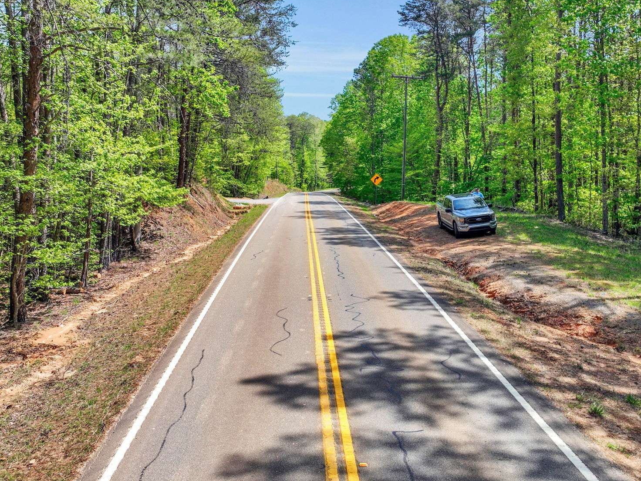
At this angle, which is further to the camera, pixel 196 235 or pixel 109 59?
pixel 196 235

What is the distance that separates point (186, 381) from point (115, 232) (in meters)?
15.5

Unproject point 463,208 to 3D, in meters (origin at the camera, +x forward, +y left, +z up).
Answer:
(20.89, -6.78, 1.55)

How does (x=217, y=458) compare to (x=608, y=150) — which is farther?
(x=608, y=150)

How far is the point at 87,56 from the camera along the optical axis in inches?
421

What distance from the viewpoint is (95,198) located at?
1493cm

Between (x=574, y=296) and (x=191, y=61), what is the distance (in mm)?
11822

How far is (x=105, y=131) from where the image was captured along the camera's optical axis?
1486 cm

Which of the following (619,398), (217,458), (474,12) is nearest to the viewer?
(217,458)

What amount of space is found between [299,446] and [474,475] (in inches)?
84.1

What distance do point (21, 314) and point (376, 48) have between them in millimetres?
43696

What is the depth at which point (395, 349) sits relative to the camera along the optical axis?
8.84 m

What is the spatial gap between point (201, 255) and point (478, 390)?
583 inches

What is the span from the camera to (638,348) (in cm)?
967

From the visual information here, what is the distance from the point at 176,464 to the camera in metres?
5.58

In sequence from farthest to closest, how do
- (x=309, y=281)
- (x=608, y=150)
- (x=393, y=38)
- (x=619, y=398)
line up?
(x=393, y=38) → (x=608, y=150) → (x=309, y=281) → (x=619, y=398)

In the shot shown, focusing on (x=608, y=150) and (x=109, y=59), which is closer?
(x=109, y=59)

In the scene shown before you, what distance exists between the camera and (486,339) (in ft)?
31.2

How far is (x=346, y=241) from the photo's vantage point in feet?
69.2

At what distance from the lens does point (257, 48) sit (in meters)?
23.7

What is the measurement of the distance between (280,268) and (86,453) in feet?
32.9

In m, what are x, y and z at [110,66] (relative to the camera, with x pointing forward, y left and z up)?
(14.05, 6.60, 5.49)

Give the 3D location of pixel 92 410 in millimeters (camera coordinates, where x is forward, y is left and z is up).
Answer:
(7207, 3553, -2644)
